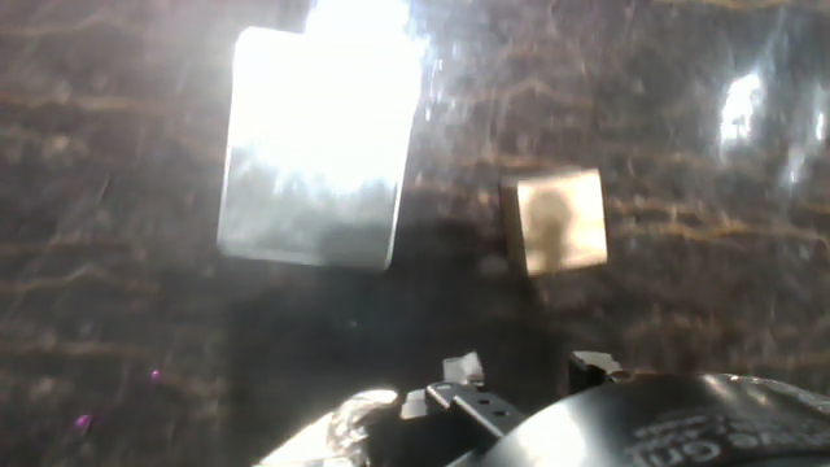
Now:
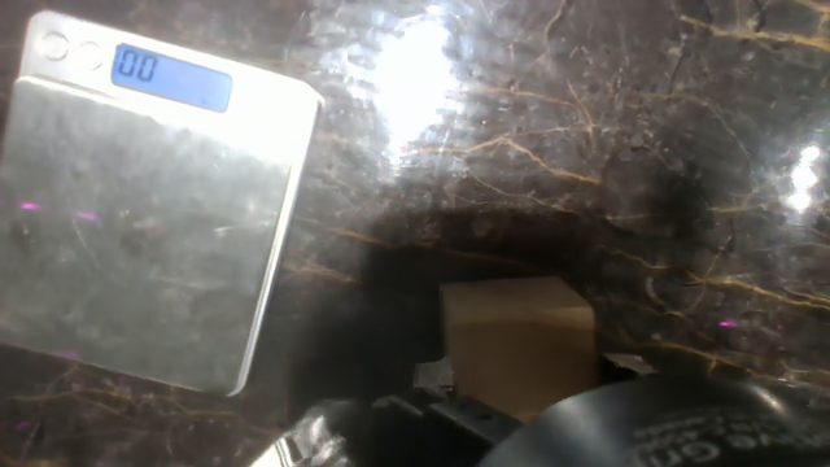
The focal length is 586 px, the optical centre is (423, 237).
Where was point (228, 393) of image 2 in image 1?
[381, 267]
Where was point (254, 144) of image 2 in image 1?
[380, 108]
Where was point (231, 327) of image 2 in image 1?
[378, 225]
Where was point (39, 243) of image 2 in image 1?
[256, 185]
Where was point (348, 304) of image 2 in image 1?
[445, 204]
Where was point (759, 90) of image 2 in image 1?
[682, 36]
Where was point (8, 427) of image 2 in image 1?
[235, 314]
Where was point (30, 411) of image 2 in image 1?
[249, 301]
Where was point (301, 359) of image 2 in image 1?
[419, 244]
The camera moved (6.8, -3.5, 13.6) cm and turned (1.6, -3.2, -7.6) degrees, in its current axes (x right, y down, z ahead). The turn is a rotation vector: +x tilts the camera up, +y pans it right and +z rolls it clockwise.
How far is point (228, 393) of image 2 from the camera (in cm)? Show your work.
In image 1: (381, 267)
Lens distortion: small
Corrected for the turn = (381, 267) rotated by (-1.6, 3.2, 7.6) degrees = (409, 280)
Disparity in x = 409 - 228 = 181 px
Pixels from centre = 409 - 423 = -14 px
Depth = (focal length * move right - pixels from centre * move ahead) / disparity = (586 * 6.8 - (-14) * 13.6) / 181 = (3984.8 - (-190.4)) / 181 = 4175.2 / 181 = 23.1 cm
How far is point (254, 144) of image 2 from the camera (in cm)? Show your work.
In image 1: (380, 108)
Lens distortion: small
Corrected for the turn = (380, 108) rotated by (-1.6, 3.2, 7.6) degrees = (429, 123)
Disparity in x = 429 - 254 = 175 px
Pixels from centre = 429 - 423 = 6 px
Depth = (focal length * move right - pixels from centre * move ahead) / disparity = (586 * 6.8 - 6 * 13.6) / 175 = (3984.8 - 81.6) / 175 = 3903.2 / 175 = 22.3 cm
